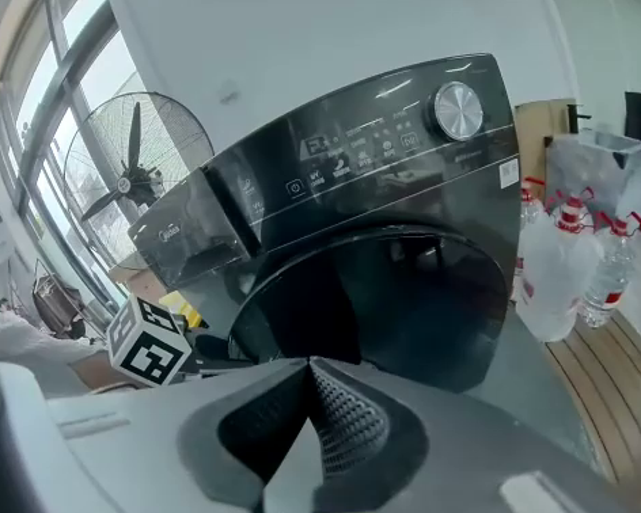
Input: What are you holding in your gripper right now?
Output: I don't appear to be holding anything in my gripper.
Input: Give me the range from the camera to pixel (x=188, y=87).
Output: 0.719 m
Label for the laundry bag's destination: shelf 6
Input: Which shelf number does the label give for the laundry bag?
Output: The label says the laundry bag goes on shelf 6.
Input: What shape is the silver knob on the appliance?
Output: The silver knob is round.
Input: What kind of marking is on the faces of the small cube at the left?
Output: Black and white square marker patterns
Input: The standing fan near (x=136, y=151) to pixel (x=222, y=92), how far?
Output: 0.464 m
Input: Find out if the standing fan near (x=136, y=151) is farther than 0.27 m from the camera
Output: yes
